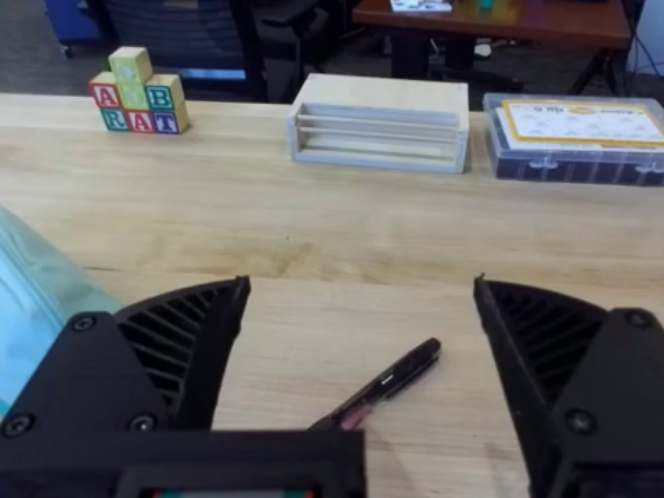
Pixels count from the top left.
What's the range from the camera to the black pen near (385, 385)?
[A] 13 inches
[B] 6 inches
A
Compute the norm of the vector from point (271, 44) to the black pen near (385, 385).
[A] 42 inches
[B] 68 inches
[C] 26 inches
B
Can you tell how far point (31, 129) is from the camera?
[A] 24 inches
[B] 52 inches
A
Judging by depth only, is point (257, 314) nearer to the viewer than point (472, 407)?
[A] Yes
[B] No
B
From the camera's viewpoint, is point (230, 31) closer in than point (271, 44)?
[A] Yes
[B] No
A
How far is point (288, 140) from where the picture was taken?
[A] 10 inches
[B] 90 inches
[C] 21 inches
[D] 43 inches
C
